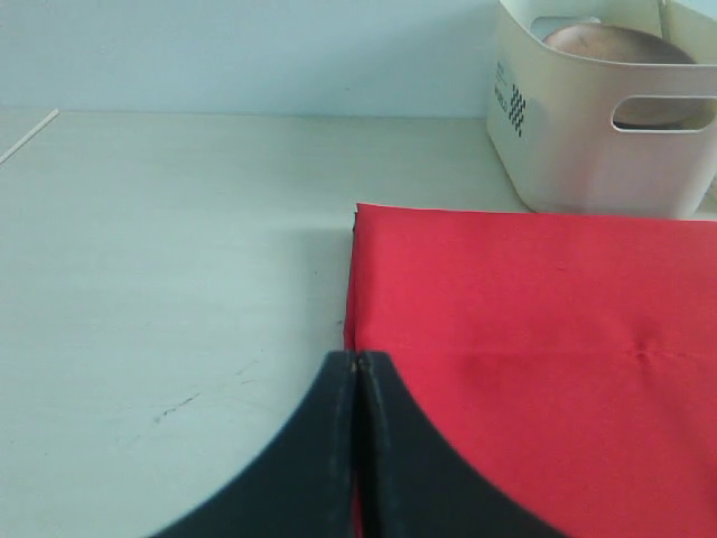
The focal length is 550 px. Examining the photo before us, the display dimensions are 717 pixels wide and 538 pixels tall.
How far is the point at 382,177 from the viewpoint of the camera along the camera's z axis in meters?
0.541

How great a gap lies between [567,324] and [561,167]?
14.8 centimetres

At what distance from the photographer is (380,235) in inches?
16.35

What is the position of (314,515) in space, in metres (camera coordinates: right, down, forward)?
(-0.005, 0.030, 0.061)

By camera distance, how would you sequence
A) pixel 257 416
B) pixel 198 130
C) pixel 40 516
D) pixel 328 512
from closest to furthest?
1. pixel 328 512
2. pixel 40 516
3. pixel 257 416
4. pixel 198 130

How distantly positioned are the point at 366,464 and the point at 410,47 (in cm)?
58.0

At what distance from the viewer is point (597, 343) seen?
34.2cm

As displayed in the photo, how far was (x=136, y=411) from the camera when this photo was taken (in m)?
0.317

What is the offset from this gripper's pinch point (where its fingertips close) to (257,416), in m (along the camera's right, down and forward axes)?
(-0.058, 0.066, 0.195)

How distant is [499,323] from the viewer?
353 millimetres

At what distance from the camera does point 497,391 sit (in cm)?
31.3

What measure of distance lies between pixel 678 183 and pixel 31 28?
661 millimetres

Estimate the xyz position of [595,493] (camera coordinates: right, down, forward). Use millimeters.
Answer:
(114, 119, 266)

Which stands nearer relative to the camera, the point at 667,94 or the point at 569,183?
the point at 667,94

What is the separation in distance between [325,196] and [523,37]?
215 millimetres

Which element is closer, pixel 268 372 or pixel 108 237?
pixel 268 372

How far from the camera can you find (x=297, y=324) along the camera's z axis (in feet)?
1.227

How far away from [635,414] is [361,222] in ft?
0.736

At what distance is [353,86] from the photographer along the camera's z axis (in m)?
0.638

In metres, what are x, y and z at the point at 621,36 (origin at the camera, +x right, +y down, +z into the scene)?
(0.249, -0.195, 0.523)

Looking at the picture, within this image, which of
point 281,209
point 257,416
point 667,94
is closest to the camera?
point 257,416

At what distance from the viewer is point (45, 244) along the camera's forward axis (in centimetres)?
44.7

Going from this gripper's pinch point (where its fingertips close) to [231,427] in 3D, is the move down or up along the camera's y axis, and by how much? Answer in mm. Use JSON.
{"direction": "down", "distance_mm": 70}

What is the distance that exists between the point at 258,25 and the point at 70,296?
355 mm

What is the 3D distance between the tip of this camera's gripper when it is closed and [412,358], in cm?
21.7

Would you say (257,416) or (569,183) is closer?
(257,416)

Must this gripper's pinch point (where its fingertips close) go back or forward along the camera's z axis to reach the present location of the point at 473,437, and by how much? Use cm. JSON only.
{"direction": "forward", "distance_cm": 16.9}
